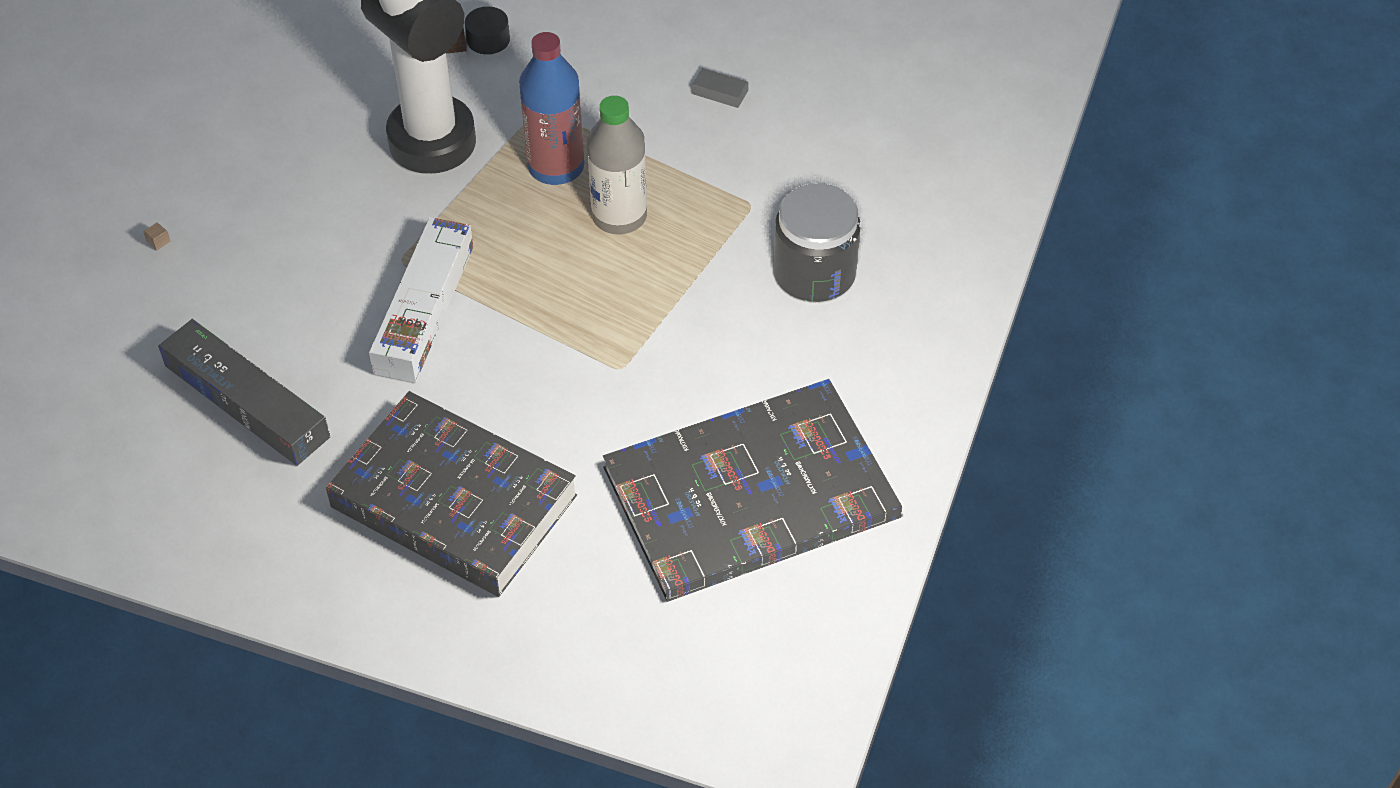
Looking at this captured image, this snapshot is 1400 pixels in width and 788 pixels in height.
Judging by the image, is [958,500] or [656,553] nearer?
[656,553]

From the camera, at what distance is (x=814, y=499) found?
196.3 cm

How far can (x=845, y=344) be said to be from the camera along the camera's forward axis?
82.80 inches

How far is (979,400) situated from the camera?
6.758 ft

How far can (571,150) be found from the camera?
220.2 centimetres

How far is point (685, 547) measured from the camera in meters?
1.930

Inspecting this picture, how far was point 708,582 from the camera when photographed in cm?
192.1

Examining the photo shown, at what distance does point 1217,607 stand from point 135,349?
1417 mm

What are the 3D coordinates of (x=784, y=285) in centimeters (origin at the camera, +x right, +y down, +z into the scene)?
(8.9, -11.4, 213.2)

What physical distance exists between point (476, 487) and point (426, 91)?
472mm

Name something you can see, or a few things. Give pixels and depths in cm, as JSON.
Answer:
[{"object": "box", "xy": [421, 300], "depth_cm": 208.8}]

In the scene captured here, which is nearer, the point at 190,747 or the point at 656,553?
the point at 656,553

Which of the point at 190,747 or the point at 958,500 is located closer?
the point at 190,747

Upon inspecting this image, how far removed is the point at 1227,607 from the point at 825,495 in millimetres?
915

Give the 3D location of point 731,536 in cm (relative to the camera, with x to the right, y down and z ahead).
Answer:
(3.0, 13.6, 193.8)

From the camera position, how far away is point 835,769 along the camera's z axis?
1.814m

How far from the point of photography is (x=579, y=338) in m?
2.106

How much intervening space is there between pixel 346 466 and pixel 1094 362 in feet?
4.279
